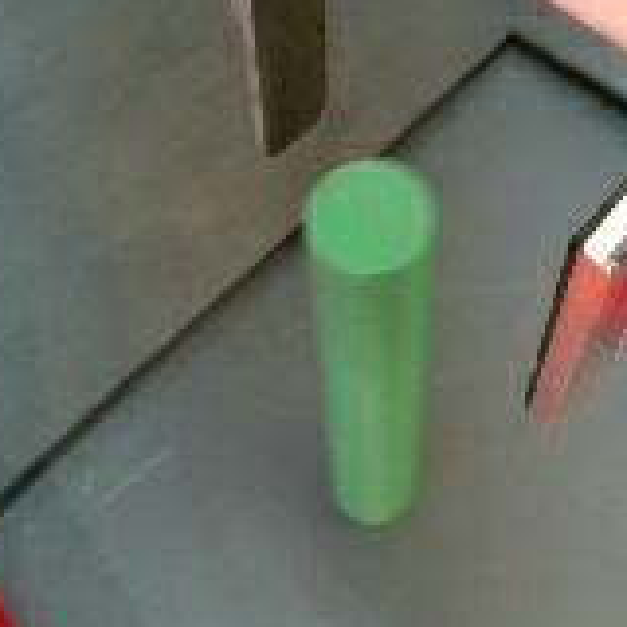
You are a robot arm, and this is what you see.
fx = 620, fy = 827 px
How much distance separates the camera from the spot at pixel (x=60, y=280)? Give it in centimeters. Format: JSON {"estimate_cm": 24.5}
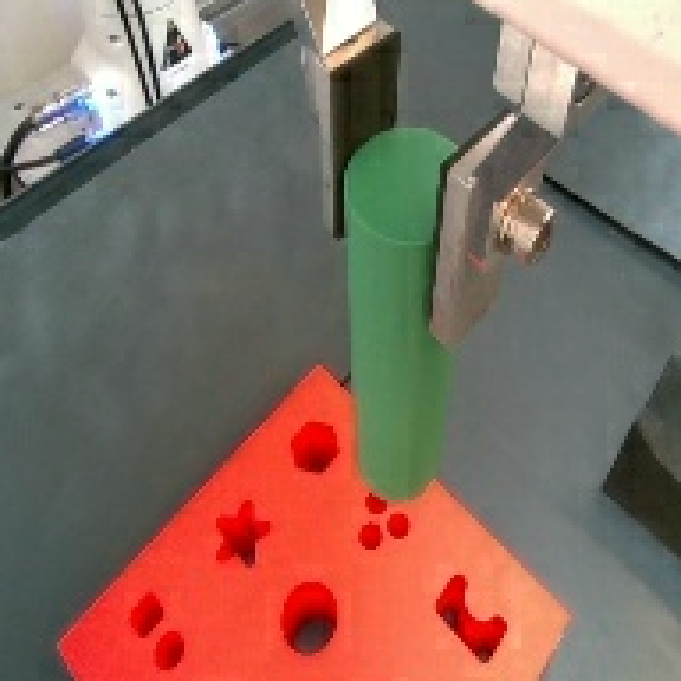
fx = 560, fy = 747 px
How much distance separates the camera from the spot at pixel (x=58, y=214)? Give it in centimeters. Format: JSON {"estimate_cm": 38.4}
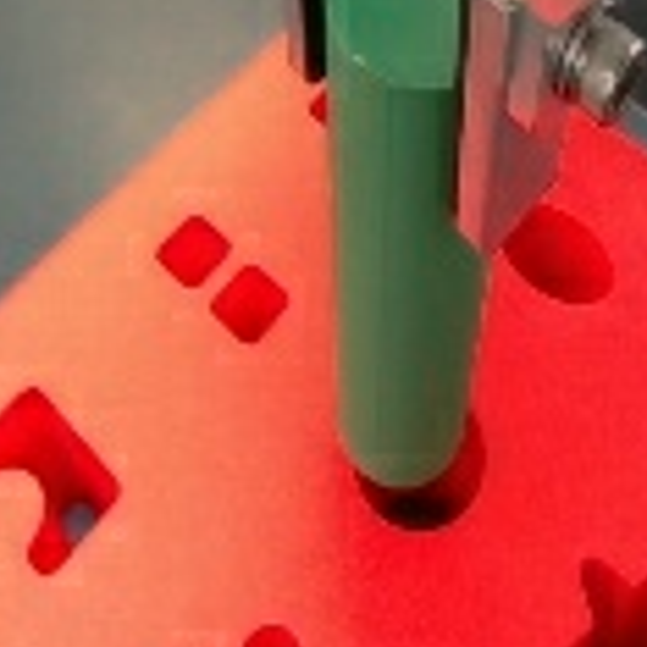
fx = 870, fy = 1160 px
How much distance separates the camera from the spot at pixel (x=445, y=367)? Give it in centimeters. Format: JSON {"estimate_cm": 17.9}
